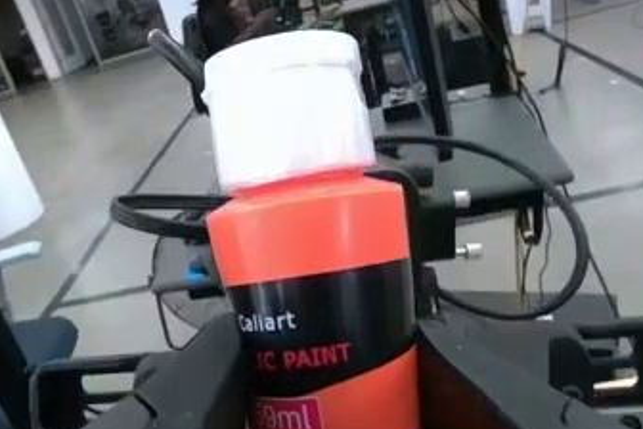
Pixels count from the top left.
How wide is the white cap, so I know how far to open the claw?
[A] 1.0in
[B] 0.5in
A
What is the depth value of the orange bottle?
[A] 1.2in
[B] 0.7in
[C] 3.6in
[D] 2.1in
C
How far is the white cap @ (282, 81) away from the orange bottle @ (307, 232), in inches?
0.9in.
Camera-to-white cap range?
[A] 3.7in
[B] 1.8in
A
